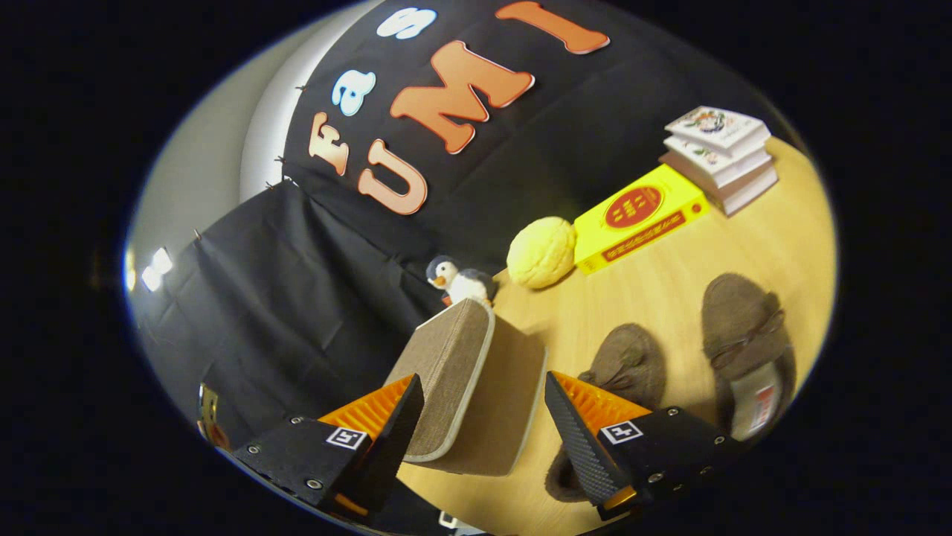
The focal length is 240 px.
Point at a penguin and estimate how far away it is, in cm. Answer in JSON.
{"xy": [467, 284], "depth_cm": 67.9}
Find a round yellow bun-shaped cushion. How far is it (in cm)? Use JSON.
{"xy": [540, 259], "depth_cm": 47.0}
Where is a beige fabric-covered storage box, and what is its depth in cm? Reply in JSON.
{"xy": [477, 359], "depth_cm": 27.0}
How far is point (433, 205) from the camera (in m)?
0.83
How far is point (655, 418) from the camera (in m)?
0.06
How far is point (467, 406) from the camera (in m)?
0.23
